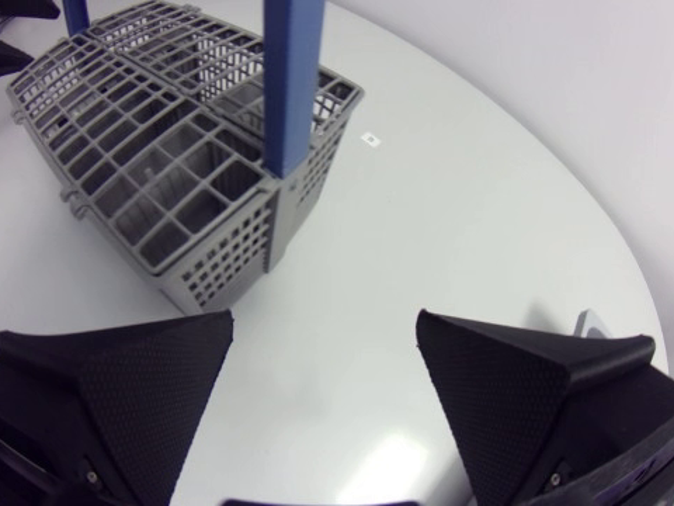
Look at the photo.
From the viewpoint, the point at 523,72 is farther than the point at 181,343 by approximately 30.7 cm.
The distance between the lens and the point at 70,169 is 10.5 cm.
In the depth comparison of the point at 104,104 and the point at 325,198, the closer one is the point at 104,104.
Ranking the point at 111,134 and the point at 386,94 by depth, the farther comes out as the point at 386,94.
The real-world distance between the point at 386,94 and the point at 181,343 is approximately 37.4 cm.
